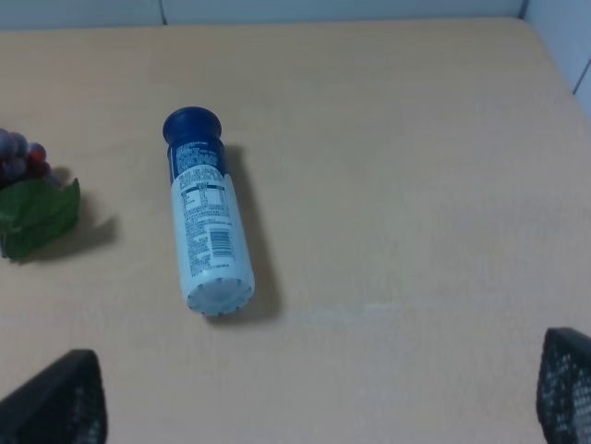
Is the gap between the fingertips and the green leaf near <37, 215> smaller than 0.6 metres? Yes
